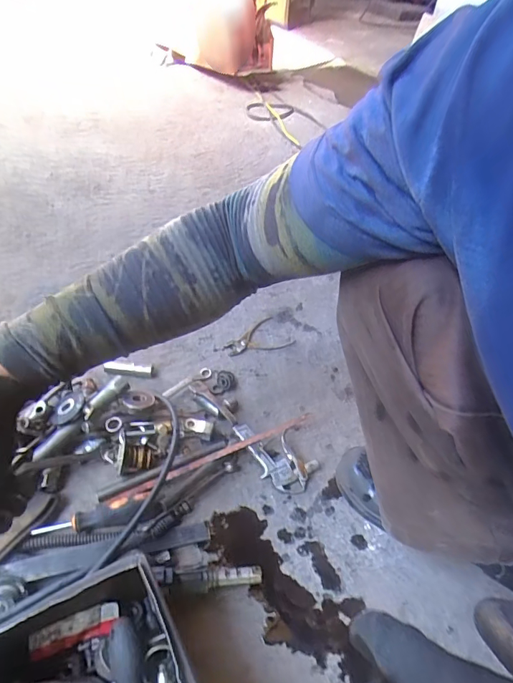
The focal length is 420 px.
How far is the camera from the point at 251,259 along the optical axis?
1.067 ft

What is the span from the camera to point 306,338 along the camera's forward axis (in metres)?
0.792

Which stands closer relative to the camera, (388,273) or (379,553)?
(388,273)

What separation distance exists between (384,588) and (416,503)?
0.450 ft

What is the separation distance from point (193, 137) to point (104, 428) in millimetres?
1123

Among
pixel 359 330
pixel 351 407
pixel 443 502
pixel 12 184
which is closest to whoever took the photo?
pixel 359 330

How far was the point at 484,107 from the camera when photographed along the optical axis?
18.2 cm

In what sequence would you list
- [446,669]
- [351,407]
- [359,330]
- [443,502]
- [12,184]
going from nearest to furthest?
[446,669], [359,330], [443,502], [351,407], [12,184]

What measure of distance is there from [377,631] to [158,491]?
393 mm

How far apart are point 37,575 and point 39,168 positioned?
3.590ft

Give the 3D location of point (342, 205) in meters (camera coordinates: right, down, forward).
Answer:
(0.050, -0.079, 0.247)

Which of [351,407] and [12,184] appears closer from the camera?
[351,407]

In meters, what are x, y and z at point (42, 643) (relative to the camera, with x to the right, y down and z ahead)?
(-0.192, 0.271, 0.378)

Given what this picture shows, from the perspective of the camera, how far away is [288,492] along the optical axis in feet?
1.875

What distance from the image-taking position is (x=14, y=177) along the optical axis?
3.739 feet

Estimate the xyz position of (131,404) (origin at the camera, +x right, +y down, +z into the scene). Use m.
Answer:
(-0.176, 0.089, 0.593)

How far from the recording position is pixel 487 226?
19.7cm

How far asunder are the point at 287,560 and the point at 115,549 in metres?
0.202

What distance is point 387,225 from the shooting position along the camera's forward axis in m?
0.237

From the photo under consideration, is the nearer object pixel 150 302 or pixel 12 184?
pixel 150 302

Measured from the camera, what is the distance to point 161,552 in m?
0.497

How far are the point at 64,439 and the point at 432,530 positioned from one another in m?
0.460

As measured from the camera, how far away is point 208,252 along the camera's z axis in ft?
1.096
